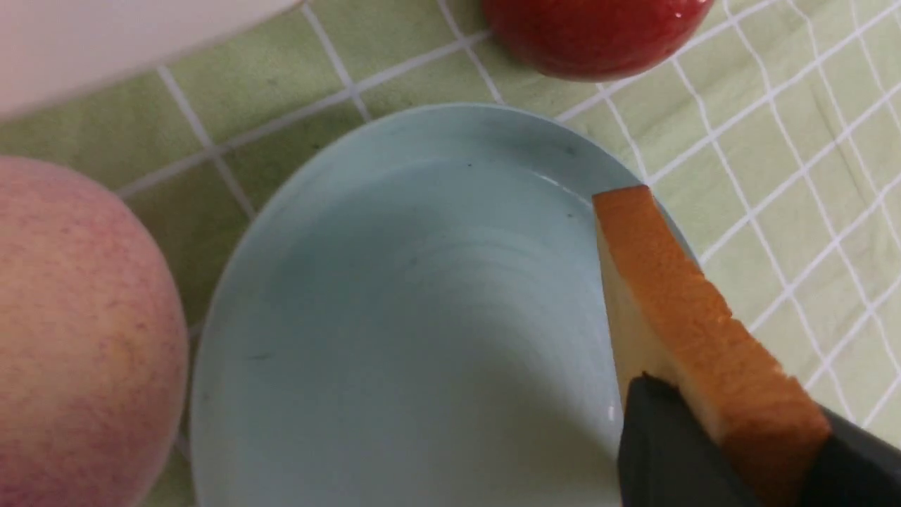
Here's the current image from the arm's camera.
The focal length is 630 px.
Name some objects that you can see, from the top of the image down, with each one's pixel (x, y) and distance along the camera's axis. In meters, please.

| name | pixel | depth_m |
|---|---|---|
| red apple | [589, 40] | 0.183 |
| white object | [51, 51] | 0.154 |
| light blue plate | [416, 317] | 0.192 |
| pink round fruit | [93, 341] | 0.102 |

